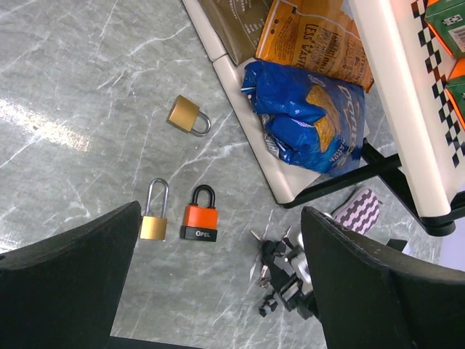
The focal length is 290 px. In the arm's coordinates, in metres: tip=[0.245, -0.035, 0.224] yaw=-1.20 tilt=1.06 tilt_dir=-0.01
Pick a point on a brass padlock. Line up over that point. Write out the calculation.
Brass padlock: at (154, 225)
Where the gripper would land: (124, 200)
Offset right in the image ≈ 0.033 m
Offset up in the image ≈ -0.029 m
Image right, in the arm's axes = (cos(yaw), sin(yaw)) = (cos(-1.20), sin(-1.20)) = (0.362, -0.932)
Image up, in the arm's axes = (-sin(yaw), cos(yaw)) = (0.932, 0.362)
Move = offset right * image right + offset up * image up = 0.033 * (0.362, -0.932) + (-0.029) * (0.932, 0.362) = (-0.015, -0.041) m
New position = tip + move = (0.245, -0.035) + (-0.015, -0.041) = (0.230, -0.076) m
Distance to move = sqrt((-0.015)^2 + (-0.041)^2) = 0.044 m
Lined up before moving (within 0.02 m)? 0.044 >= 0.02, so no
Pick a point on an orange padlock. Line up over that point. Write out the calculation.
Orange padlock: at (200, 219)
Where the gripper would land: (124, 200)
Offset right in the image ≈ 0.089 m
Offset up in the image ≈ -0.023 m
Image right, in the arm's axes = (cos(yaw), sin(yaw)) = (cos(-1.20), sin(-1.20)) = (0.362, -0.932)
Image up, in the arm's axes = (-sin(yaw), cos(yaw)) = (0.932, 0.362)
Move = offset right * image right + offset up * image up = 0.089 * (0.362, -0.932) + (-0.023) * (0.932, 0.362) = (0.011, -0.091) m
New position = tip + move = (0.245, -0.035) + (0.011, -0.091) = (0.256, -0.126) m
Distance to move = sqrt(0.011^2 + (-0.091)^2) = 0.092 m
Lined up before moving (within 0.02 m)? 0.092 >= 0.02, so no
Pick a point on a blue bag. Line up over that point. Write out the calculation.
Blue bag: at (310, 112)
Where the gripper would land: (124, 200)
Offset right in the image ≈ 0.172 m
Offset up in the image ≈ 0.104 m
Image right, in the arm's axes = (cos(yaw), sin(yaw)) = (cos(-1.20), sin(-1.20)) = (0.362, -0.932)
Image up, in the arm's axes = (-sin(yaw), cos(yaw)) = (0.932, 0.362)
Move = offset right * image right + offset up * image up = 0.172 * (0.362, -0.932) + 0.104 * (0.932, 0.362) = (0.159, -0.123) m
New position = tip + move = (0.245, -0.035) + (0.159, -0.123) = (0.404, -0.158) m
Distance to move = sqrt(0.159^2 + (-0.123)^2) = 0.201 m
Lined up before moving (within 0.02 m)? 0.201 >= 0.02, so no
